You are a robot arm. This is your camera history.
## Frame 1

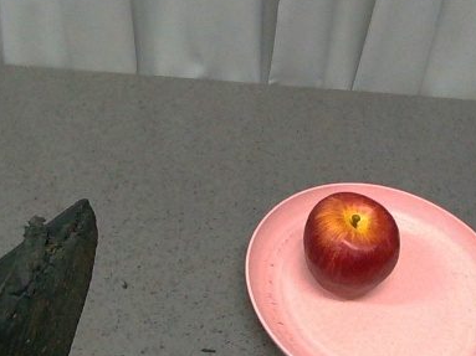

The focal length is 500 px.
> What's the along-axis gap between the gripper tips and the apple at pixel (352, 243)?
21.1 centimeters
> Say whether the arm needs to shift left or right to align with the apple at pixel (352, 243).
right
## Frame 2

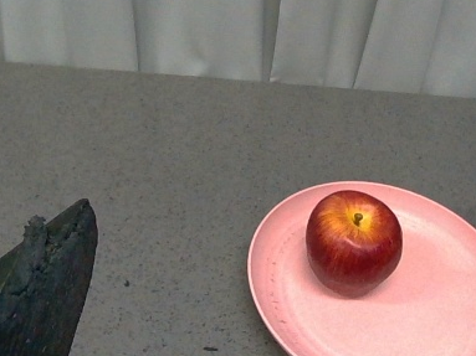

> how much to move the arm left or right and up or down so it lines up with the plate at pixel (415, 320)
12.4 centimeters right / 27.3 centimeters down
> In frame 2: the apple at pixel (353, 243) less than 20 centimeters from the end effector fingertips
no
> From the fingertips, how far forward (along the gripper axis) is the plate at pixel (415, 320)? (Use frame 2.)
19.3 centimeters
